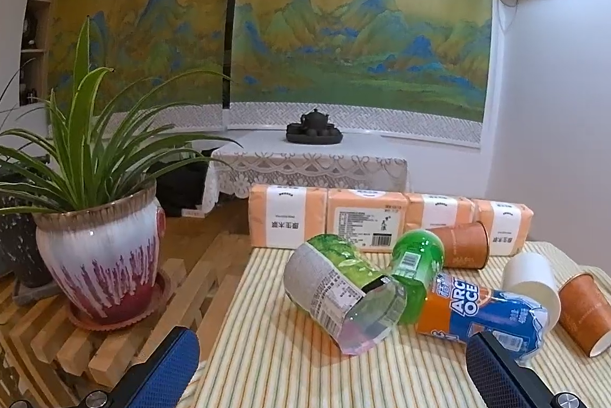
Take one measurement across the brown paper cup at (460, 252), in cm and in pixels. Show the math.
Actual size ≈ 5.9 cm
Opposite edges: (457, 226), (463, 268)
Size in the image = sqrt((463 - 457)^2 + (268 - 226)^2) = 42 px
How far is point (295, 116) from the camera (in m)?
1.705
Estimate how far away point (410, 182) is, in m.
1.856
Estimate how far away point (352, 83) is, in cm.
163.1
